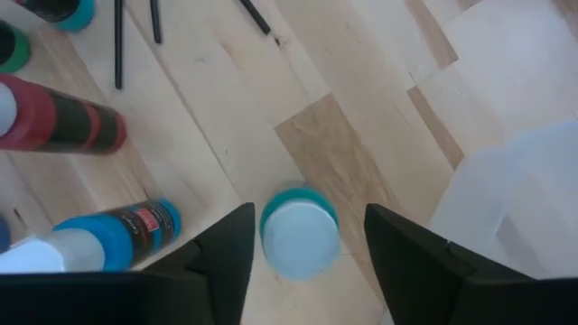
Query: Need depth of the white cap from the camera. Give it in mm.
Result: I'd estimate 99 millimetres.
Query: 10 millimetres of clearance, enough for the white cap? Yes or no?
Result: No
